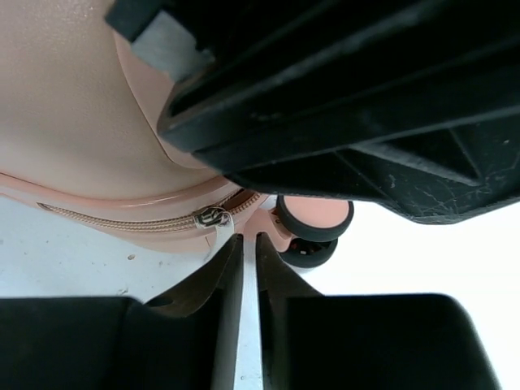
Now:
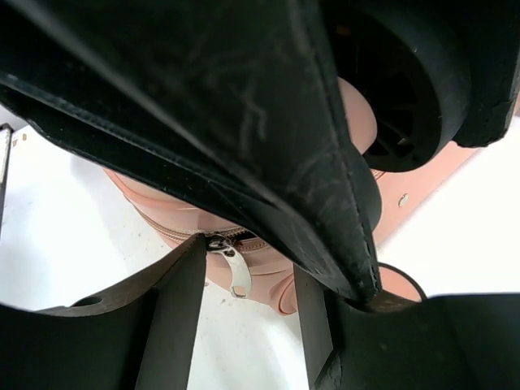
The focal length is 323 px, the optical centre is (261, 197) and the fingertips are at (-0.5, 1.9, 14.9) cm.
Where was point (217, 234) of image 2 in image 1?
[210, 208]
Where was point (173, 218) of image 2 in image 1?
[176, 208]
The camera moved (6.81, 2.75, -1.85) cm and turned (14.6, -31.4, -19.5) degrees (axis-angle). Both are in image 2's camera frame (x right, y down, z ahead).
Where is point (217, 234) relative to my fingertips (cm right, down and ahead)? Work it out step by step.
In image 1: (210, 208)
Lens distortion: small
Corrected for the turn = (210, 208) rotated by (-14.6, 31.4, 19.5) degrees = (377, 310)
Shift in x = 377 - 217 = 160 px
Pixels from centre = 377 - 261 = 116 px
Depth = (focal length * move right - pixels from centre * move ahead) / shift = (323 * 6.81 - 116 * (-1.85)) / 160 = (2199.63 - (-214.6)) / 160 = 2414.23 / 160 = 15.1 cm
Right of the camera = (x - centre x) * depth / focal length = (217 - 261) * 15.1 / 323 = -2.1 cm
Down from the camera = (y - centre y) * depth / focal length = (234 - 197) * 15.1 / 323 = 1.7 cm
From the fingertips = (right, down, depth) - fingertips = (-2.1, 1.7, 15.1) - (-0.5, 1.9, 14.9) = (-1.6, -0.2, 0.2) cm
Would the fingertips close on that exact spot? yes
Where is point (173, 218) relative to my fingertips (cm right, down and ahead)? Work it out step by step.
In image 1: (176, 208)
Lens distortion: small
Corrected for the turn = (176, 208) rotated by (-14.6, 31.4, 19.5) degrees = (341, 294)
Shift in x = 341 - 173 = 168 px
Pixels from centre = 341 - 261 = 80 px
Depth = (focal length * move right - pixels from centre * move ahead) / shift = (323 * 6.81 - 80 * (-1.85)) / 168 = (2199.63 - (-148)) / 168 = 2347.63 / 168 = 14.0 cm
Right of the camera = (x - centre x) * depth / focal length = (173 - 261) * 14.0 / 323 = -3.8 cm
Down from the camera = (y - centre y) * depth / focal length = (218 - 197) * 14.0 / 323 = 0.9 cm
From the fingertips = (right, down, depth) - fingertips = (-3.8, 0.9, 14.0) - (-0.5, 1.9, 14.9) = (-3.3, -1.0, -0.9) cm
Would the fingertips close on that exact spot? maybe
